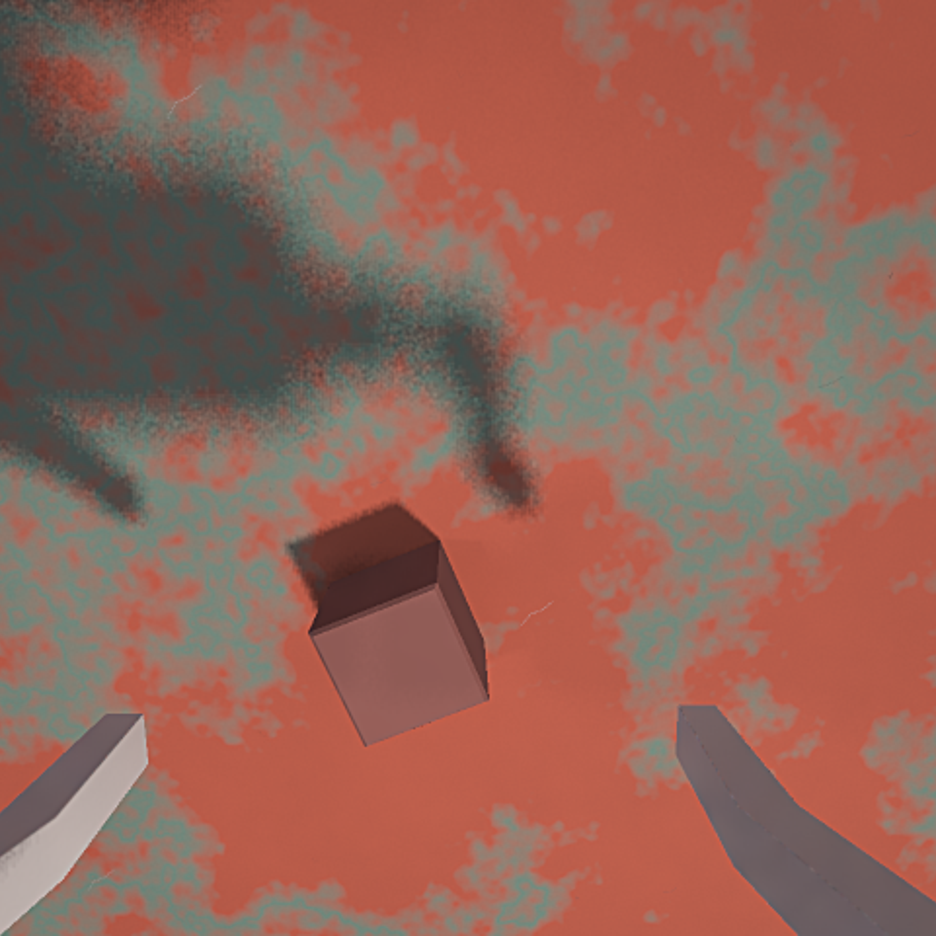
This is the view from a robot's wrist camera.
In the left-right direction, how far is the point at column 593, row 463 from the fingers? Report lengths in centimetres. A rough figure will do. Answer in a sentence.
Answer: The left/right gap between the gripper fingers and the point at column 593, row 463 measures 5 cm right.
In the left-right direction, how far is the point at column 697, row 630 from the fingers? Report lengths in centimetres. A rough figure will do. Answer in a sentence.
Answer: The left/right gap between the gripper fingers and the point at column 697, row 630 measures 8 cm right.
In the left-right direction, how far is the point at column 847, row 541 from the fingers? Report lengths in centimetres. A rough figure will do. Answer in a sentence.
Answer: The left/right gap between the gripper fingers and the point at column 847, row 541 measures 12 cm right.
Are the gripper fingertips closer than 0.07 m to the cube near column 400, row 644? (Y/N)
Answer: Y
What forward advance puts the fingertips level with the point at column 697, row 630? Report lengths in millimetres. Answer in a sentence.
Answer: Along the gripper's pointing direction, the point at column 697, row 630 lies ahead of the fingertips by 76 mm.
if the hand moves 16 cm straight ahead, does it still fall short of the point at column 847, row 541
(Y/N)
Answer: N
